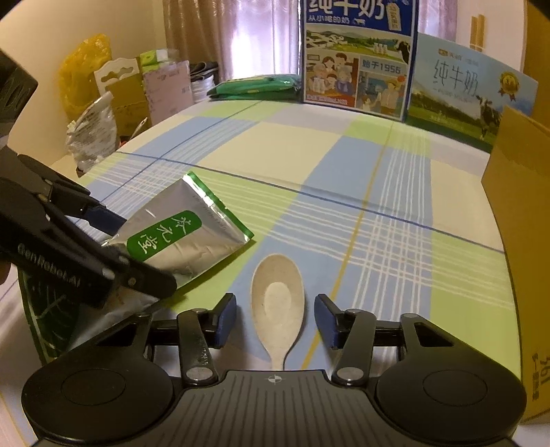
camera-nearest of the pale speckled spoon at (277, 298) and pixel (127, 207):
pale speckled spoon at (277, 298)
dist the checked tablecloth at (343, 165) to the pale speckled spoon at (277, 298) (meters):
0.220
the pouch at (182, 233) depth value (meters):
0.176
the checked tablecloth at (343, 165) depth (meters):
0.305
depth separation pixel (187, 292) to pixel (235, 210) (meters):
0.068
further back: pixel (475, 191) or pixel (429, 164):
pixel (429, 164)
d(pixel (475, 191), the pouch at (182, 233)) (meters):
0.360
